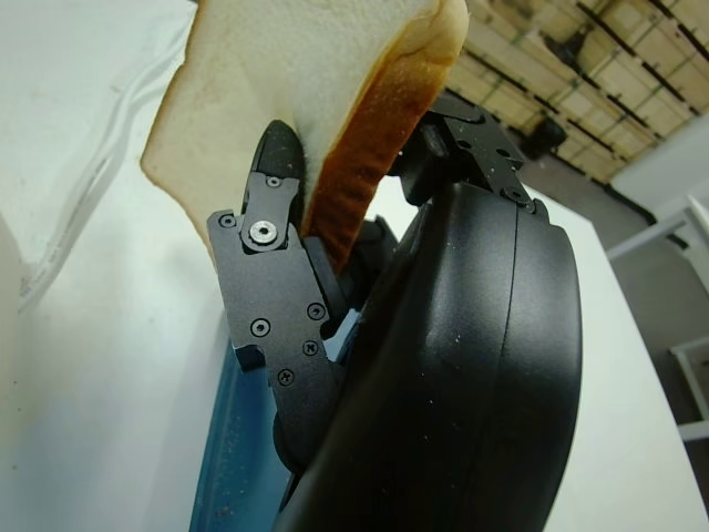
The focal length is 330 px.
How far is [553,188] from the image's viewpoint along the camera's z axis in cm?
242.2

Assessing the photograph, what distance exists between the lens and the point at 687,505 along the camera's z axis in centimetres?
29.8

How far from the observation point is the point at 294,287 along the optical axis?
0.251 feet

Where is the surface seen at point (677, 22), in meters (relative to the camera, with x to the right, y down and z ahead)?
(2.109, -1.497, 1.967)

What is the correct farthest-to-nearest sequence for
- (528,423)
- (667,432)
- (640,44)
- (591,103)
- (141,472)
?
(591,103), (640,44), (667,432), (141,472), (528,423)

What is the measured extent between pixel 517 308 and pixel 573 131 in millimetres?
3251

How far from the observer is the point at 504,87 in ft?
7.69

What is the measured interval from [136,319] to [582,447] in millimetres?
353

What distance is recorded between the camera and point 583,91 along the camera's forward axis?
2366 mm

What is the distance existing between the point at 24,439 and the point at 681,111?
3640 mm

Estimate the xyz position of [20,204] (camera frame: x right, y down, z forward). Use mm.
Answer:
(-181, -31, 183)

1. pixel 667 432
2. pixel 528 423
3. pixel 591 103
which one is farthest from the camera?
pixel 591 103

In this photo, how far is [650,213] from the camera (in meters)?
3.01

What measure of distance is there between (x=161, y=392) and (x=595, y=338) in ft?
1.39

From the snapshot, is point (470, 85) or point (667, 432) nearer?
point (667, 432)

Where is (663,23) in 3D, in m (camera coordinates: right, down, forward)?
(2.029, -1.498, 1.996)

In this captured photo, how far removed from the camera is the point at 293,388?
0.07 m

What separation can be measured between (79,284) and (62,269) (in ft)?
0.04

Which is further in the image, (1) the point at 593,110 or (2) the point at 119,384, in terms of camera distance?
(1) the point at 593,110

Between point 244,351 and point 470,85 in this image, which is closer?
point 244,351

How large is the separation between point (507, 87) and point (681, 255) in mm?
2382

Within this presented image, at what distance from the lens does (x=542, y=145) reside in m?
2.49

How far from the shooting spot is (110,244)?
0.19 metres
